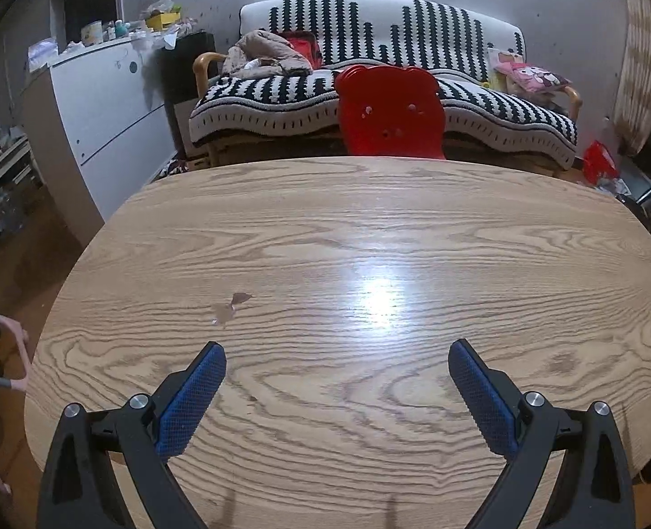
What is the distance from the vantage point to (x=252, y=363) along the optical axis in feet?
0.67

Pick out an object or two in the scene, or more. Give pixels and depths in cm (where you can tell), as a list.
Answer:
- pink cushion (535, 74)
- small thin scrap (229, 306): 24.3 cm

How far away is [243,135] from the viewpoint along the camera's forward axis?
3.052 feet

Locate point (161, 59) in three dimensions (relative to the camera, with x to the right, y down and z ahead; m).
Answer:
(-0.938, -1.152, 1.019)

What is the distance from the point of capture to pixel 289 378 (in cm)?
19.6

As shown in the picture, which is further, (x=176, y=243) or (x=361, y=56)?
(x=361, y=56)

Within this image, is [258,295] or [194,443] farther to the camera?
[258,295]

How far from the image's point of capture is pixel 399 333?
0.22 metres

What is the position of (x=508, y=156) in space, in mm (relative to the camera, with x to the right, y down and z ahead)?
(733, -438, 871)

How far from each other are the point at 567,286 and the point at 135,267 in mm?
524

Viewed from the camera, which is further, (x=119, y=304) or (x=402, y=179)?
(x=402, y=179)

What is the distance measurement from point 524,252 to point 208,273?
366 mm

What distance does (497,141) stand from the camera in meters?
0.83

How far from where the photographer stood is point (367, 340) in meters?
0.21

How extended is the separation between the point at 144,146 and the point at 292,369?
1.45 metres

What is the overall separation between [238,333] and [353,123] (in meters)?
0.58

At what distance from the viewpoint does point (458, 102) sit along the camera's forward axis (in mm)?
774

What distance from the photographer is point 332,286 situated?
10.02 inches
